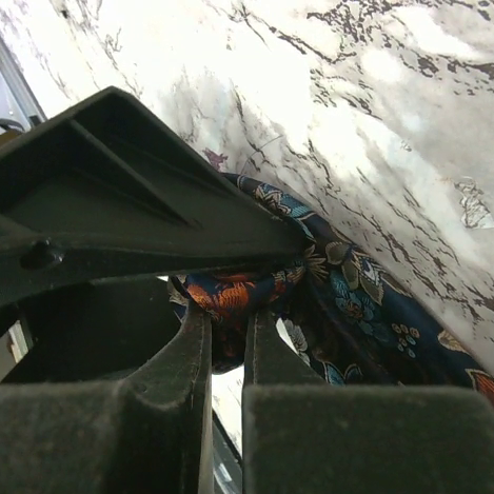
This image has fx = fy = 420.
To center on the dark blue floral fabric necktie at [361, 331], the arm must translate right.
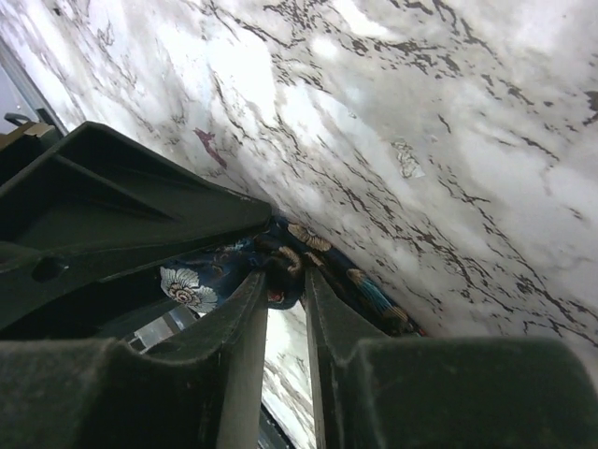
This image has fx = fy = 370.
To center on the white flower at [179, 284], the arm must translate left.
